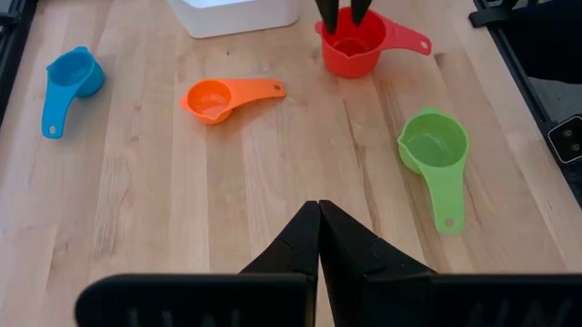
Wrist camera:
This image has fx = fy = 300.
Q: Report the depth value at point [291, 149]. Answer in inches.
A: Close to 14.7 inches.
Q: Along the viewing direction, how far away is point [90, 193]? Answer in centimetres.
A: Somewhere near 37.1 centimetres.
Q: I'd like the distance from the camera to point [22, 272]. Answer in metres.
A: About 0.338 metres.
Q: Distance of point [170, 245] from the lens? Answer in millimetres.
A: About 338 millimetres.
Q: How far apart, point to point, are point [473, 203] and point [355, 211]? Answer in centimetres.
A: Roughly 13.4 centimetres in a straight line.
